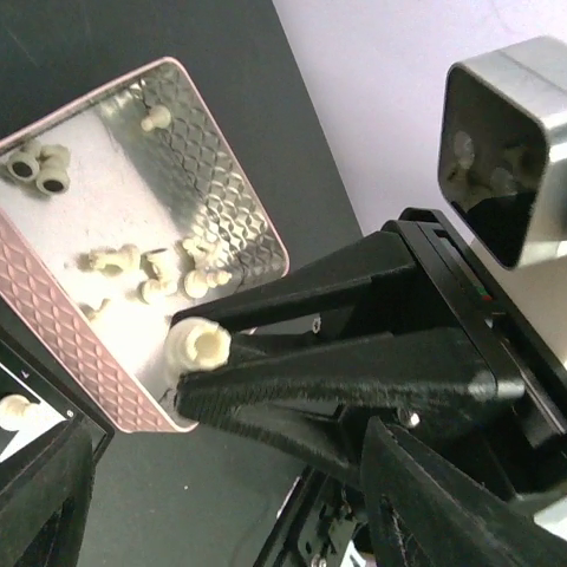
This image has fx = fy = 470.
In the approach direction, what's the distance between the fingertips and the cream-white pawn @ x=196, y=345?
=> 3.2 cm from the fingertips.
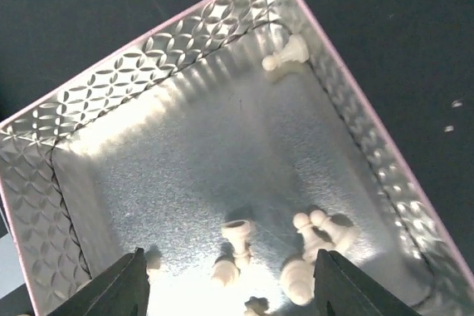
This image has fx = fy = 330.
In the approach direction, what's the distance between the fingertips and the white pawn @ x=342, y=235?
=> 5.2 cm from the fingertips.
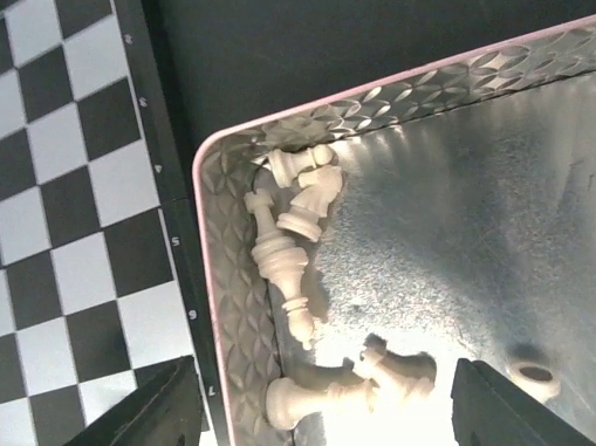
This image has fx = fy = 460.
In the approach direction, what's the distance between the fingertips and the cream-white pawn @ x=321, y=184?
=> 9.8 cm from the fingertips.
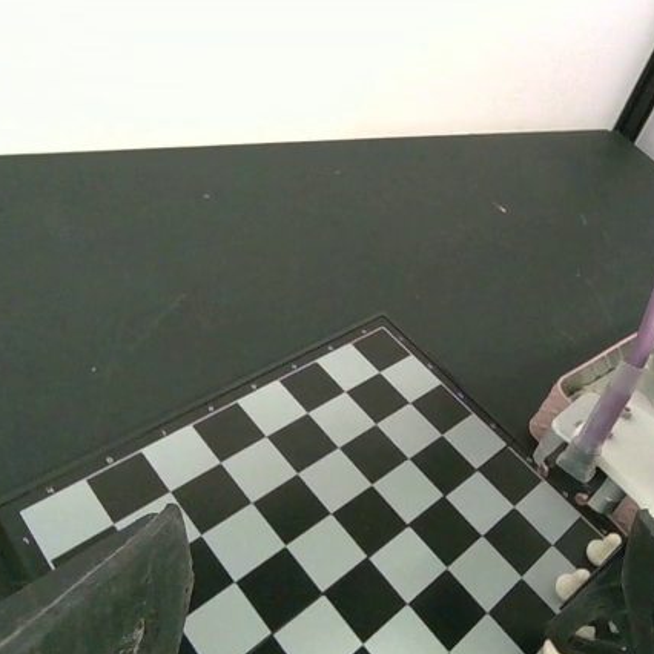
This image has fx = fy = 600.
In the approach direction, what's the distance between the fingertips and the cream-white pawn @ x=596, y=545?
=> 20.2 cm from the fingertips.
